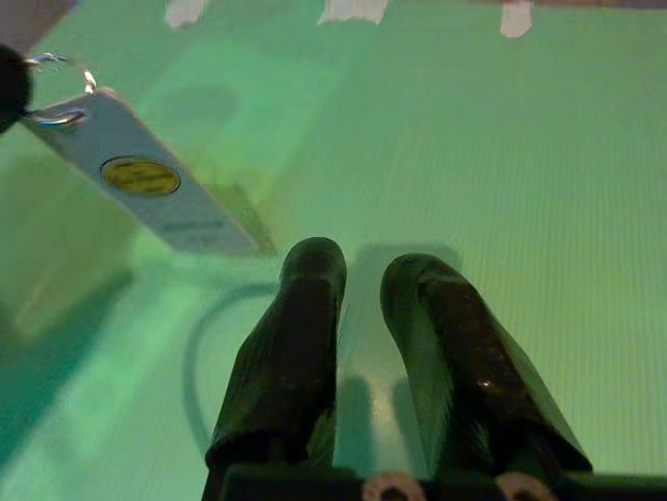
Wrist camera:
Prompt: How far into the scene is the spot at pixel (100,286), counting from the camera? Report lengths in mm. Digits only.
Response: 205

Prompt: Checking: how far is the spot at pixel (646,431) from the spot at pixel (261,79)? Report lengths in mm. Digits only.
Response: 266

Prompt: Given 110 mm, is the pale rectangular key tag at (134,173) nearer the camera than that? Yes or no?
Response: no

